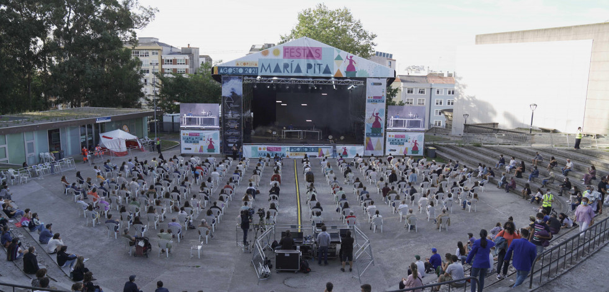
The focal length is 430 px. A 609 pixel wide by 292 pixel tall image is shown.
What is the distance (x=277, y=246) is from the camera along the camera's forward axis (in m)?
11.5

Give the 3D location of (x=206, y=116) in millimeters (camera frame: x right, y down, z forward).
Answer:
(-6417, -1949, 28297)

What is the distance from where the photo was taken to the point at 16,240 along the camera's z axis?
10727mm

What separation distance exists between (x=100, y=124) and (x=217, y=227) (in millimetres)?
20418

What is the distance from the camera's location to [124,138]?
27672 millimetres

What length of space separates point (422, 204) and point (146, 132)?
28.3 m

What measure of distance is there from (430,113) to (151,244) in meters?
62.3

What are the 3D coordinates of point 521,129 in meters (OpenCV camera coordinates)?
(17.82, -1.37, 35.47)

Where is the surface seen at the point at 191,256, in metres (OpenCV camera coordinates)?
(-3.18, 3.11, 12.17)

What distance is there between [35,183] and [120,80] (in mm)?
23552

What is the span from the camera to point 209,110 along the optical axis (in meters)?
28.2

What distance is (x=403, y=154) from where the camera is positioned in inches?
1158

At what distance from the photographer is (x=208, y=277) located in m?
10.8

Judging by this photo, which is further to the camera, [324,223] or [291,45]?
[291,45]

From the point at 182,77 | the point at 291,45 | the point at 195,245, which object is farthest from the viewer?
the point at 182,77

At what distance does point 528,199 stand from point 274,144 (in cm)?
1558

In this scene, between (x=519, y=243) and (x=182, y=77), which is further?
(x=182, y=77)

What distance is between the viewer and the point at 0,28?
3497 centimetres

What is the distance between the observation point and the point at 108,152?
91.8 feet

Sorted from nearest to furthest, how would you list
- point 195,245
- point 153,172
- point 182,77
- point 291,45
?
point 195,245 → point 153,172 → point 291,45 → point 182,77

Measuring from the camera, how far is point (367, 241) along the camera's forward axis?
11859mm

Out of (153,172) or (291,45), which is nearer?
(153,172)

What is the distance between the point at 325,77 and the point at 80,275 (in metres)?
21.9
